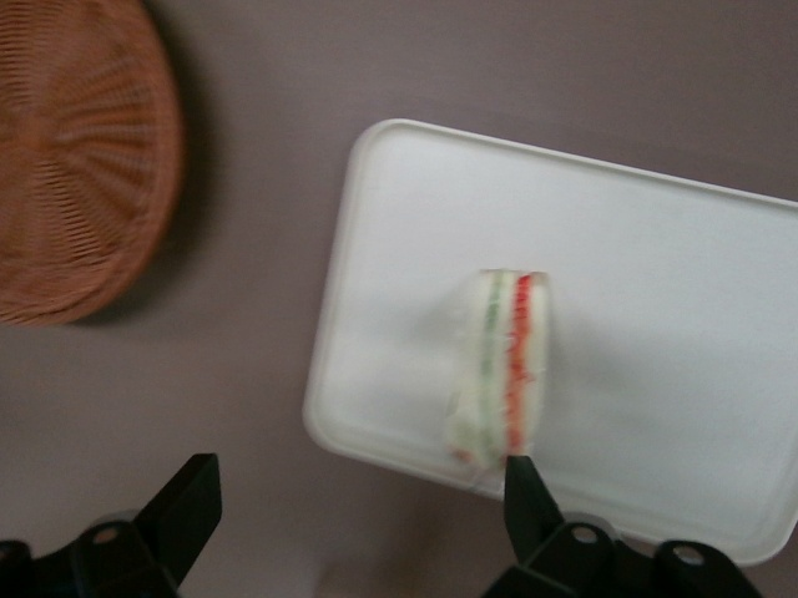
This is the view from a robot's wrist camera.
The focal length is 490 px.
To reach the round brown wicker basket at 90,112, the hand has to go left.
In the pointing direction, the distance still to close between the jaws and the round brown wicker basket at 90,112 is 24.7 centimetres.
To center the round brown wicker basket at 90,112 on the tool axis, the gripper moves 23.2 centimetres to the left and 16.6 centimetres up.
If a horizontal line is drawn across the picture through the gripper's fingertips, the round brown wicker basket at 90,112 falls above it.
